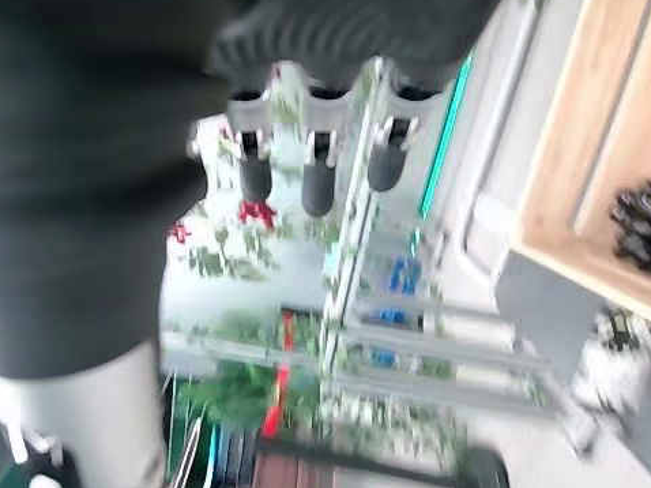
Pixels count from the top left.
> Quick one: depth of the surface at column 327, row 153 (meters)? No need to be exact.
about 0.17 meters
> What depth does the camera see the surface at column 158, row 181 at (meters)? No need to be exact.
about 0.06 meters
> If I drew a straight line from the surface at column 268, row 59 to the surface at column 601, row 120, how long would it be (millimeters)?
about 504 millimeters
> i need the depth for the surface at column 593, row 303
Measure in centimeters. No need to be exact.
about 60 centimeters
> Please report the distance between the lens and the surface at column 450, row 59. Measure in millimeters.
about 100 millimeters
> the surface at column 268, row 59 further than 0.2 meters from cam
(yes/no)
no
